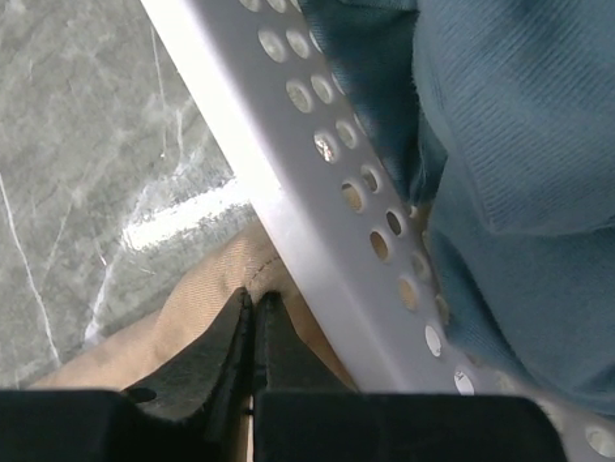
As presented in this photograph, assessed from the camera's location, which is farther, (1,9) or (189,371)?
(1,9)

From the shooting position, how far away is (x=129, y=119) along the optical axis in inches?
7.70

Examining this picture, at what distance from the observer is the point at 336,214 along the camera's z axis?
0.322ft

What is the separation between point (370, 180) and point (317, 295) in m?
0.038

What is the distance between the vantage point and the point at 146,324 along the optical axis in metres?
0.210

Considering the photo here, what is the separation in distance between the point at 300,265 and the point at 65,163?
0.519 feet

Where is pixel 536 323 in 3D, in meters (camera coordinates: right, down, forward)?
(0.043, 0.017, 0.099)

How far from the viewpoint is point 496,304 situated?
105 mm

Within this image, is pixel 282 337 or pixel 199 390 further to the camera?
pixel 282 337

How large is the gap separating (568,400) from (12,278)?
0.760 feet

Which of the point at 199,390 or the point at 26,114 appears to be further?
the point at 26,114

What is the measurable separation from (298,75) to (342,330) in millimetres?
54

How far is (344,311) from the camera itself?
0.092 m

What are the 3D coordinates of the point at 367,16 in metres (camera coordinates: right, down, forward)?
(0.014, -0.049, 0.119)

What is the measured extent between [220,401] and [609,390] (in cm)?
8.0

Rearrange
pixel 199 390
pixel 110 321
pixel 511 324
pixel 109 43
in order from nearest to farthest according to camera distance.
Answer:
pixel 199 390
pixel 511 324
pixel 109 43
pixel 110 321

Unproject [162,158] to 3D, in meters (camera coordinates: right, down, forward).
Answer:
(-0.056, -0.028, 0.195)

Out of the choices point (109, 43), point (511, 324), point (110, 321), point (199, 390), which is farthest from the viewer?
point (110, 321)

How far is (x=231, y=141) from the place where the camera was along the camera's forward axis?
89 millimetres

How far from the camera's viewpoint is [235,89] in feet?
0.288

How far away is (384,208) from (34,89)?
6.52 inches

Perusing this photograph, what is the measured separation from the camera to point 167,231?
0.666ft

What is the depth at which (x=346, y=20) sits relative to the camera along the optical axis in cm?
11.8
